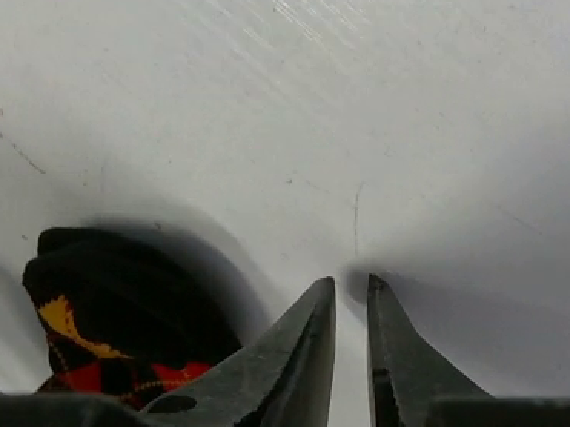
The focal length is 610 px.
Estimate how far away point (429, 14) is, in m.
0.10
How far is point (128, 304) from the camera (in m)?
0.18
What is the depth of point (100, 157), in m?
0.17
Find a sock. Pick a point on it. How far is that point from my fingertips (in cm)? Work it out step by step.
Where the fingertips would meet: pixel (350, 294), depth ≈ 14.9 cm
Sock: pixel (99, 300), depth ≈ 17.9 cm
Forward = object depth - fingertip depth = 17.9 - 14.9 = 3.0 cm
Right of the fingertips ≈ -7.6 cm
Down from the fingertips ≈ 0.6 cm
Straight-line distance = √(forward² + right² + down²) = √(3.0² + (-7.6)² + 0.6²) = 8.2 cm
